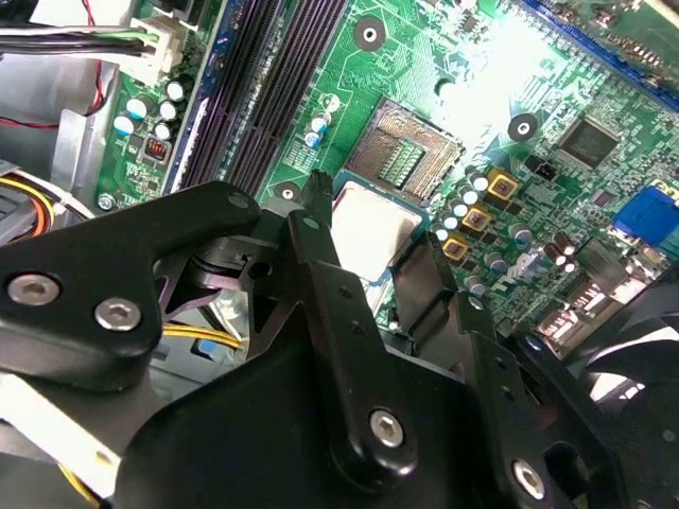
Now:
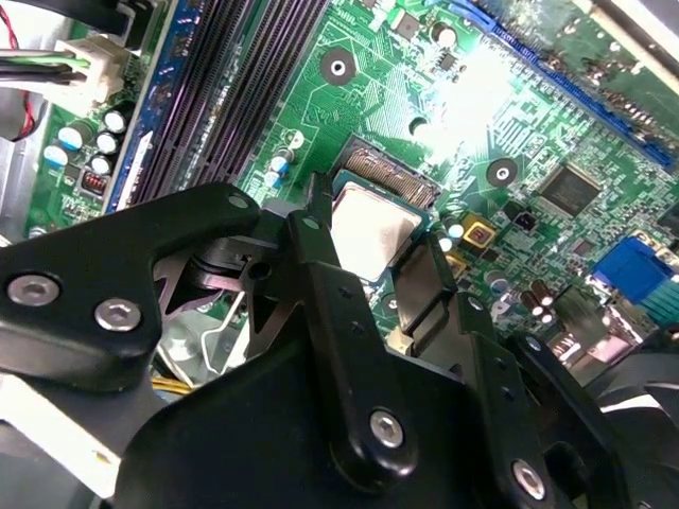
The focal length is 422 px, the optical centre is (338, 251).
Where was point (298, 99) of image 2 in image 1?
[334, 65]
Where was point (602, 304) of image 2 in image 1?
[624, 255]
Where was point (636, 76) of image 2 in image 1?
[637, 13]
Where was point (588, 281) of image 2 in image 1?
[609, 232]
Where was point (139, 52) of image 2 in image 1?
[196, 28]
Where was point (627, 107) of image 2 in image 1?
[636, 50]
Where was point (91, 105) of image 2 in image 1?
[157, 75]
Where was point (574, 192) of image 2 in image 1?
[593, 144]
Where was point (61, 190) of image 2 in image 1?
[125, 158]
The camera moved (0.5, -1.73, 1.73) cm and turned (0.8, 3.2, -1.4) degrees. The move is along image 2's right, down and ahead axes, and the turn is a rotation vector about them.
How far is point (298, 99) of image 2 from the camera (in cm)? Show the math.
Match in image 1: (334, 65)
Lens distortion: small
Corrected for the turn = (334, 65) rotated by (-0.8, -3.2, 1.4) degrees = (315, 71)
Parallax in y = 71 − 99 = -28 px
Pixels from centre = 71 − 251 = -180 px
Depth = (focal length × move down − pixels from centre × move ahead) / parallax = (422 × (-1.73) − (-180) × 1.73) / (-28) = (-730.06 − (-311.4)) / (-28) = -418.66 / (-28) = 15.0 cm
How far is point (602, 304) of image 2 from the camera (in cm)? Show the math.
Match in image 1: (624, 255)
Lens distortion: small
Corrected for the turn = (624, 255) rotated by (-0.8, -3.2, 1.4) degrees = (591, 267)
Parallax in y = 267 − 304 = -37 px
Pixels from centre = 267 − 251 = 16 px
Depth = (focal length × move down − pixels from centre × move ahead) / parallax = (422 × (-1.73) − 16 × 1.73) / (-37) = (-730.06 − 27.68) / (-37) = -757.74 / (-37) = 20.5 cm
